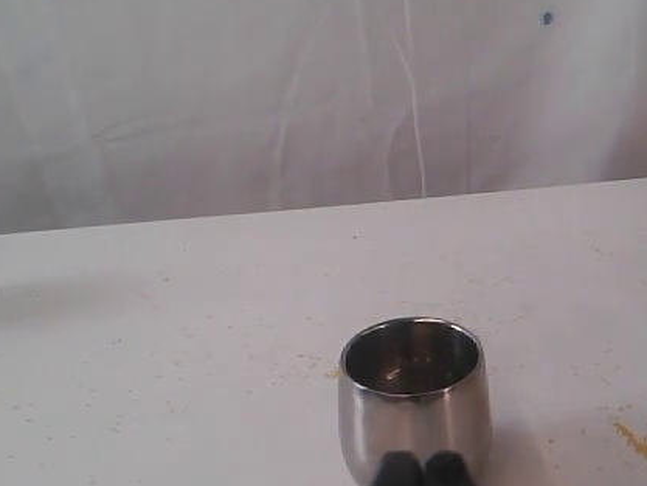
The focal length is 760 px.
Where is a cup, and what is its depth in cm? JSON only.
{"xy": [411, 373], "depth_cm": 38.6}
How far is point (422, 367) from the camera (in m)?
0.39
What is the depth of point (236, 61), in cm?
72.4
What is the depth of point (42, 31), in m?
0.70
